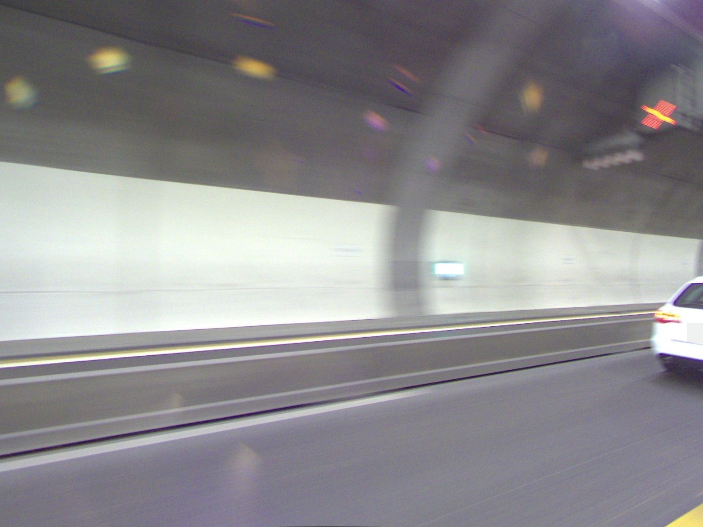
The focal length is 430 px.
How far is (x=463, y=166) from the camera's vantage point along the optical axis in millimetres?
12444

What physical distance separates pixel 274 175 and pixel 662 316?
748cm

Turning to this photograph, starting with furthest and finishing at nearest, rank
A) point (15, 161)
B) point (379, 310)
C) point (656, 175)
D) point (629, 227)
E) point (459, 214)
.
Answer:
point (629, 227), point (656, 175), point (459, 214), point (379, 310), point (15, 161)

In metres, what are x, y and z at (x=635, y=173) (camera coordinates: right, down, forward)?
(10.50, -3.21, 16.59)

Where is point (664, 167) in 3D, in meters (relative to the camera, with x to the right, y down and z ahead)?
(12.00, -3.53, 17.22)

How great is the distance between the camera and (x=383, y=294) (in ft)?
38.8

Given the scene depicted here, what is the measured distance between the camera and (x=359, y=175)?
10.9 m

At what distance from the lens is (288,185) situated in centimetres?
1004

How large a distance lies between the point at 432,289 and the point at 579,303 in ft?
24.5

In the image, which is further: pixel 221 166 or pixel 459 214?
pixel 459 214

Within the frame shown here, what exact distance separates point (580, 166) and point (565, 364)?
1005 centimetres

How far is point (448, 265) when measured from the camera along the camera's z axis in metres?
13.3

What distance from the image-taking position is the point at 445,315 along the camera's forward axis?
40.7 feet

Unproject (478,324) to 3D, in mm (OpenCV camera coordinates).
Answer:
(3192, 1495, 11094)

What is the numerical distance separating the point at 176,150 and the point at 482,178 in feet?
28.4

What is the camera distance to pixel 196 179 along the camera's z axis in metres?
8.89

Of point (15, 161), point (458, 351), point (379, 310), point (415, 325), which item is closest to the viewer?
point (458, 351)

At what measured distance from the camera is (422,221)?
1260 cm

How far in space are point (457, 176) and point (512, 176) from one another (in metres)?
2.22

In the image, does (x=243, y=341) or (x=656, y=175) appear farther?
(x=656, y=175)

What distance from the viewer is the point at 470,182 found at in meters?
12.9

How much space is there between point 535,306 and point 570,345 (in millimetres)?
8565

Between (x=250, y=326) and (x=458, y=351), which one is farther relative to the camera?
(x=250, y=326)
